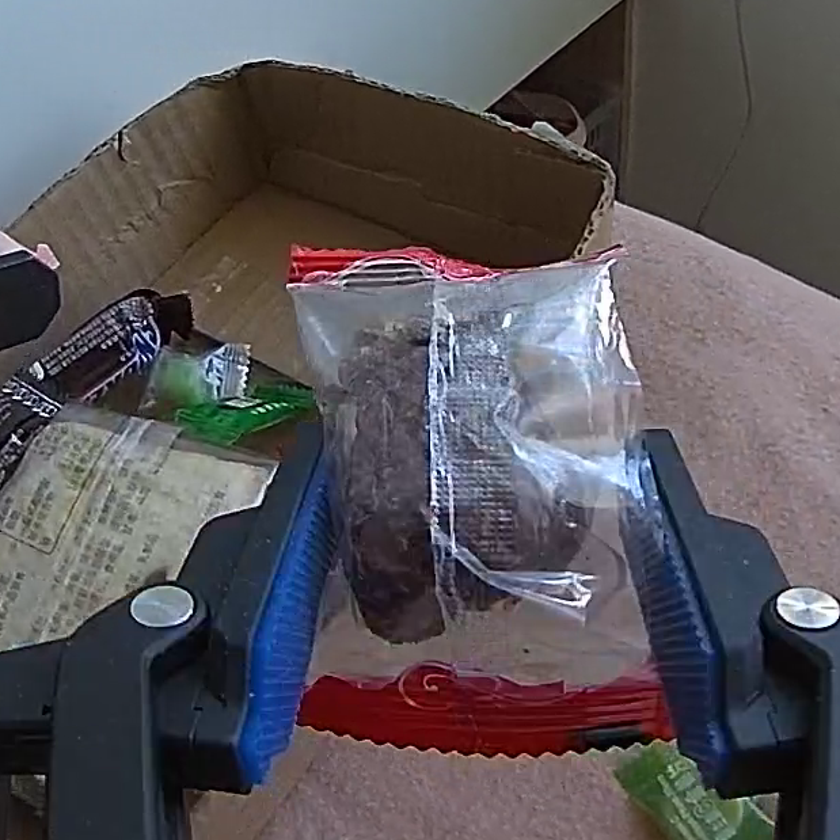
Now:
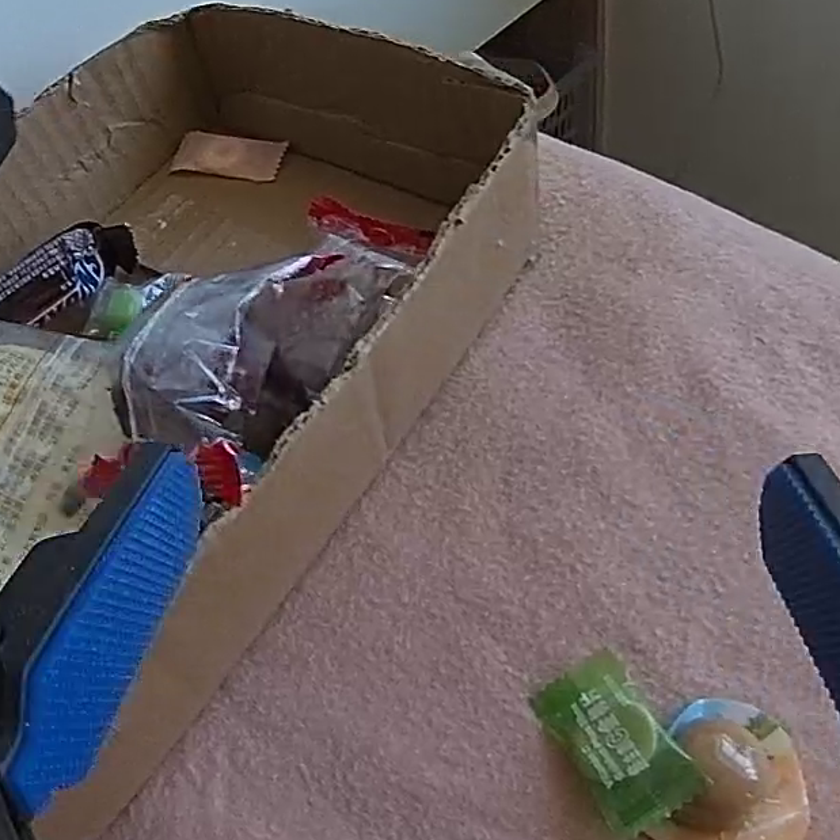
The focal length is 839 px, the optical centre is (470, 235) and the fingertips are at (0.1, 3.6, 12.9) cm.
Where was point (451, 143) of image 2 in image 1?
[521, 212]
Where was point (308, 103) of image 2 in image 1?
[366, 164]
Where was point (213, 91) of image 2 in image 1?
[264, 146]
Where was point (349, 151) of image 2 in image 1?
[409, 214]
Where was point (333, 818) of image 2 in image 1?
out of view
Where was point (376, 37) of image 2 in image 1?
[443, 103]
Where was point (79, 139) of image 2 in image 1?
[129, 198]
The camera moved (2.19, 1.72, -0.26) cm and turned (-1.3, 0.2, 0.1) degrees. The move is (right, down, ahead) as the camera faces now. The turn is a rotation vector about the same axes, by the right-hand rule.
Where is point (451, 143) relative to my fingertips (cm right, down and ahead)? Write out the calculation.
Match in image 1: (521, 212)
Lens distortion: small
With the camera's turn undone = (521, 212) rotated by (1.3, -0.2, -0.1) degrees = (518, 193)
Disparity in x = 518 - 451 = 67 px
Pixels from centre = 518 - 470 = 48 px
Depth = (focal length * move right - pixels from centre * move ahead) / disparity = (839 * 2.19 - 48 * (-0.26)) / 67 = (1837.41 - (-12.48)) / 67 = 1849.89 / 67 = 27.6 cm
Right of the camera = (x - centre x) * depth / focal length = (451 - 470) * 27.6 / 839 = -0.6 cm
Down from the camera = (y - centre y) * depth / focal length = (143 - 235) * 27.6 / 839 = -3.0 cm
Offset = (right, down, depth) - fingertips = (-0.6, -3.0, 27.6) - (0.1, 3.6, 12.9) = (-0.7, -6.6, 14.7) cm
Between the fingers? no
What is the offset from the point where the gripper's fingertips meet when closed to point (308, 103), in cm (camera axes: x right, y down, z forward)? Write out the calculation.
Match in image 1: (366, 164)
Lens distortion: small
With the camera's turn undone = (366, 164) rotated by (1.3, -0.2, -0.1) degrees = (363, 145)
Disparity in x = 363 - 308 = 55 px
Pixels from centre = 363 - 470 = -107 px
Depth = (focal length * move right - pixels from centre * move ahead) / disparity = (839 * 2.19 - (-107) * (-0.26)) / 55 = (1837.41 - 27.82) / 55 = 1809.59 / 55 = 32.9 cm
Right of the camera ≈ -6.5 cm
Down from the camera ≈ -5.3 cm
Offset = (right, down, depth) - fingertips = (-6.5, -5.3, 32.9) - (0.1, 3.6, 12.9) = (-6.6, -8.9, 20.0) cm
Between the fingers? no
